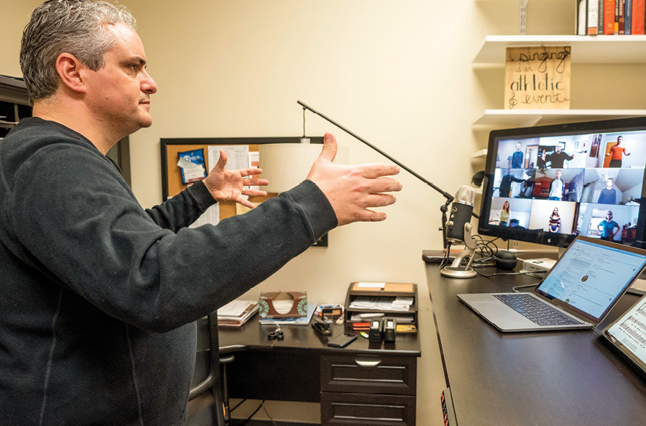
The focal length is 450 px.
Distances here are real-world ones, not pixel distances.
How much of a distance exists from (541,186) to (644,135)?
373mm

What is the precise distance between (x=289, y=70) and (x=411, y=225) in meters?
1.06

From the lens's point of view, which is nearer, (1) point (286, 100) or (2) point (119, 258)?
(2) point (119, 258)

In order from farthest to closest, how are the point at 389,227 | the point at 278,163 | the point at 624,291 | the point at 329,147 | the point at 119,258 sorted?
the point at 389,227 > the point at 278,163 > the point at 624,291 > the point at 329,147 > the point at 119,258

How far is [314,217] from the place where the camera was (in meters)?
0.71

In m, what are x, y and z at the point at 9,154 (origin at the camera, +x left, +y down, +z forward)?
(0.52, -0.10, 0.74)

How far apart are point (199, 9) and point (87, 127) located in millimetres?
1816

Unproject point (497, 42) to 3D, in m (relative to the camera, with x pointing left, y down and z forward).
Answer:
(-0.75, -0.73, 1.96)

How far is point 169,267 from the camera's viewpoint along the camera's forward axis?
2.06 ft

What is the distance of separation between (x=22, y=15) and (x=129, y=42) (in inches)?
76.2

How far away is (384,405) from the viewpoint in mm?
1934

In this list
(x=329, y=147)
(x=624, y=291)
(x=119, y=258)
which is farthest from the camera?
(x=624, y=291)

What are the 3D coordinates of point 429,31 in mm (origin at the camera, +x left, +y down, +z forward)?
(-541, -920, 2308)

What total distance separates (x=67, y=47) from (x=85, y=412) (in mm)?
702

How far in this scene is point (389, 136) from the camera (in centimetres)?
238

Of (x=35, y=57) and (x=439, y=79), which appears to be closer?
(x=35, y=57)

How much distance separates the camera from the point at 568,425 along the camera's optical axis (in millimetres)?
642

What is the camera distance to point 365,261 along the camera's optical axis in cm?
246

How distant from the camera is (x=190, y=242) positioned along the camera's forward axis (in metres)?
0.65

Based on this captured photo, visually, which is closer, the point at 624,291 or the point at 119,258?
the point at 119,258

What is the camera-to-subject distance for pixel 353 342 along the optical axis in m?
1.98

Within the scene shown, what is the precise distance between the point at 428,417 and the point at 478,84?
68.6 inches

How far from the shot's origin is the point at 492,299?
1.29m
